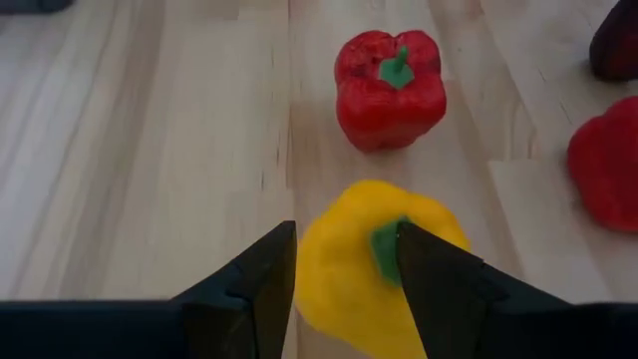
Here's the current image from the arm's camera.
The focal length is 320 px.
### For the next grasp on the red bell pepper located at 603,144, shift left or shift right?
Right.

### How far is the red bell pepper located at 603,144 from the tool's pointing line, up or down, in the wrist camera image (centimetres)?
Up: 1.1 cm.

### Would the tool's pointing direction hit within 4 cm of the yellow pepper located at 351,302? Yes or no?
Yes.

